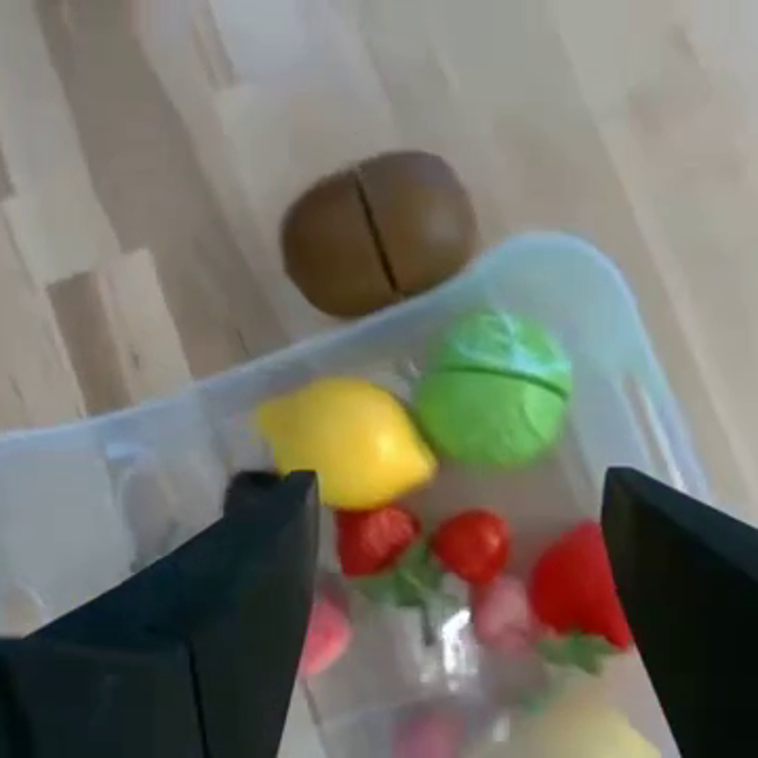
Using the gripper's own axes, the move from the fingertips to the kiwi is 0.7 inches to the left, 1.0 inches up and 4.9 inches forward.
Compared with the jaws, the green ball is off to the right.
From the fingertips, the distance to the lemon comes to 4.3 inches.
The distance from the camera to the green ball is 8.3 inches.
